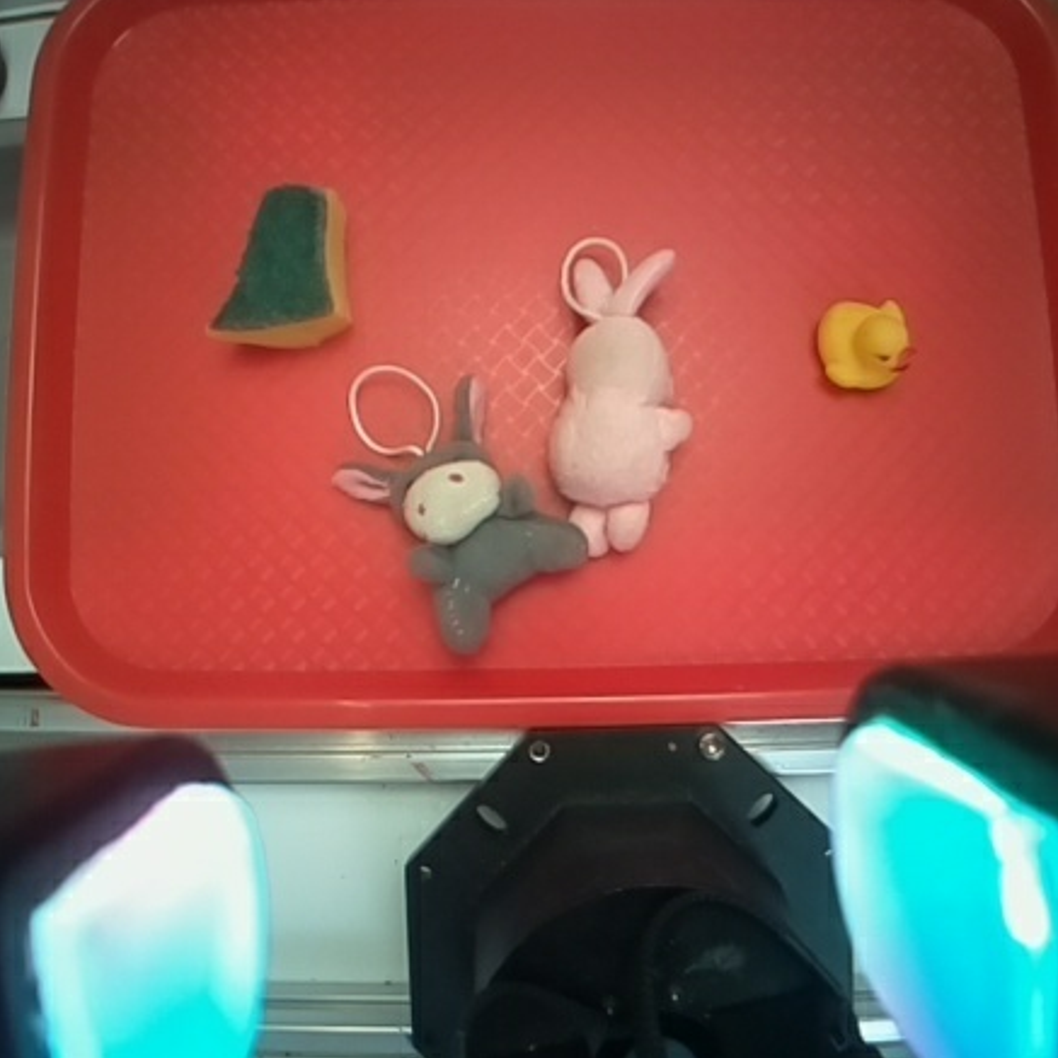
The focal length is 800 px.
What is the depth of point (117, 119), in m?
0.300
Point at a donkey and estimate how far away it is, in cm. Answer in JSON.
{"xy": [463, 521], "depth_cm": 27.1}
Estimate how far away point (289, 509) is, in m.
0.289
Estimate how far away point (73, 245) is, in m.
0.293
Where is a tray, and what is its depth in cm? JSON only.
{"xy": [836, 56], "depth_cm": 30.6}
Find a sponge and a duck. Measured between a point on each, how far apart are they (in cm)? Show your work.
Sponge: at (289, 267), depth ≈ 26.6 cm
Duck: at (863, 347), depth ≈ 28.6 cm
Difference in the image plane ≈ 20.2 cm
Depth difference = 28.6 − 26.6 = 2.0 cm
Distance = √(difference in the image plane² + depth difference²) = √(20.2² + 2.0²) = 20.3 cm
